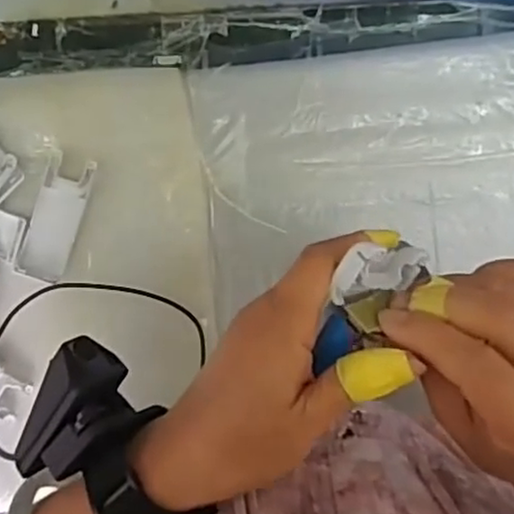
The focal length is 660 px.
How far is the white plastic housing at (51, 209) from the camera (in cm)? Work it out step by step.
Opposite edges: (88, 163), (48, 282)
True size ≈ 10.1 cm
Size in the image = √((88 - 48)² + (282 - 163)²) = 126 px
Depth = focal length × true size / size in the image = 660 × 10.1 / 126 = 52.9 cm
